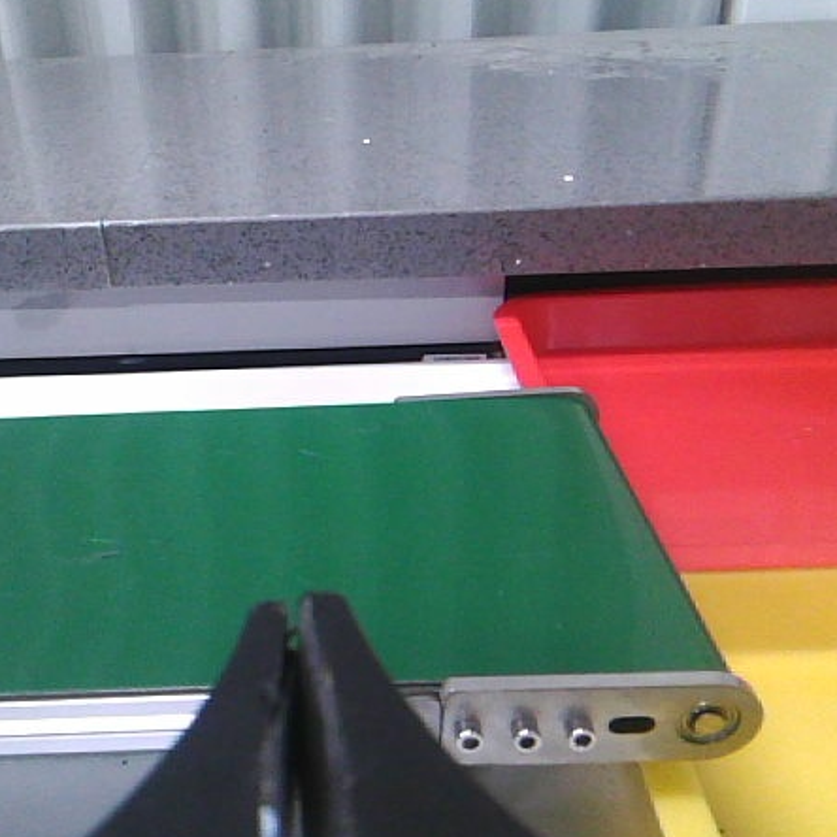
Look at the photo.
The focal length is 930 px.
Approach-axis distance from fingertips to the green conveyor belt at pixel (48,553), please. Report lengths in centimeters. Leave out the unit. 17
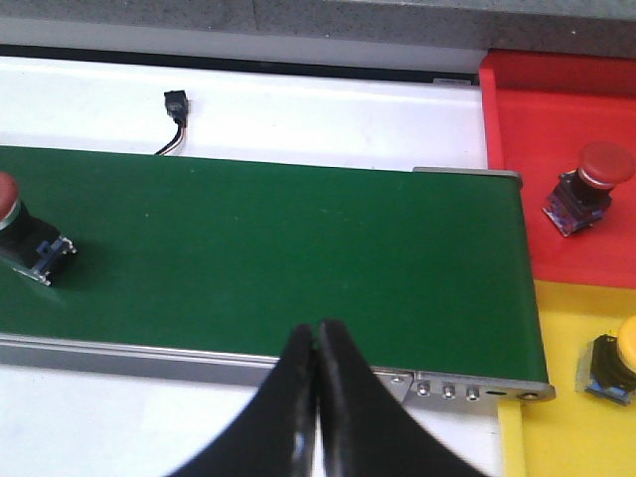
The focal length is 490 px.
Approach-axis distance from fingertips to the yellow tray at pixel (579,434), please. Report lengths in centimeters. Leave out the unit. 16
